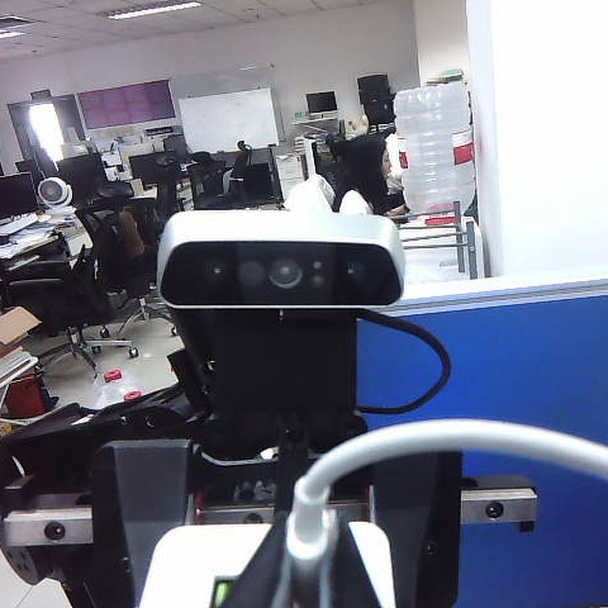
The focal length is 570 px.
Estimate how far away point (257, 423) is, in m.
0.20
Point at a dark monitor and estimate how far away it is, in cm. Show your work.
Location: (6, 196)
Edges: (1, 178), (9, 216)
Span in the image = √((9 - 1)² + (216 - 178)²) = 39 px
Actual span ≈ 24.5 cm
Distance = focal length · actual span / span in the image = 570 · 24.5 / 39 = 358.1 cm
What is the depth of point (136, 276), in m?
3.56
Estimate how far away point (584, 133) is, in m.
1.47
